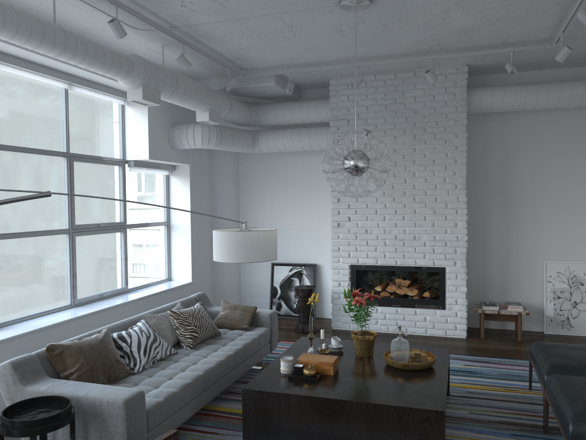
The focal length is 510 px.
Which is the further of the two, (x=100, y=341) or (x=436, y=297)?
(x=436, y=297)

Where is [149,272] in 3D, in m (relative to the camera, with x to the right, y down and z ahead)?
(-11.16, 4.12, 39.50)

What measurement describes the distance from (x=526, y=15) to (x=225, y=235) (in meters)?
3.26

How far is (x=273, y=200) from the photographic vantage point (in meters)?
7.37

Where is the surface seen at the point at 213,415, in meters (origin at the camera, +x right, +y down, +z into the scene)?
(-0.61, 1.50, 3.91)

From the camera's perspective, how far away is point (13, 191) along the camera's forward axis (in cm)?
253

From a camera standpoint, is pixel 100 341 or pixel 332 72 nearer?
pixel 100 341

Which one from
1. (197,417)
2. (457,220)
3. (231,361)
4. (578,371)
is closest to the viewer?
(578,371)

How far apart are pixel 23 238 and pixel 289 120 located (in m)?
18.1

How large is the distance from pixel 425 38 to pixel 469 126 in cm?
191

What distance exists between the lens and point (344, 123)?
21.0 ft

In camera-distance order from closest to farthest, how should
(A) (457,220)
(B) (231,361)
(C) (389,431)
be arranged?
(C) (389,431) → (B) (231,361) → (A) (457,220)

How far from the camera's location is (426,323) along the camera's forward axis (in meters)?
6.17

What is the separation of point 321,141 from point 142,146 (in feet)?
7.40

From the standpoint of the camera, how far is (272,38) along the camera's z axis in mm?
4904

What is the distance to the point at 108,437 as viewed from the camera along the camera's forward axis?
2.90m

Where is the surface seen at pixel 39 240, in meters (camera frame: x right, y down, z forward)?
(-10.80, 0.86, 21.61)

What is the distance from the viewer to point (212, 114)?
592 centimetres

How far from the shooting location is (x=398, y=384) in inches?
136

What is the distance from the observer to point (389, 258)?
248 inches

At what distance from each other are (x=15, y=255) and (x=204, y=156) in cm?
1652

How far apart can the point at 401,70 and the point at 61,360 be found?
15.8ft
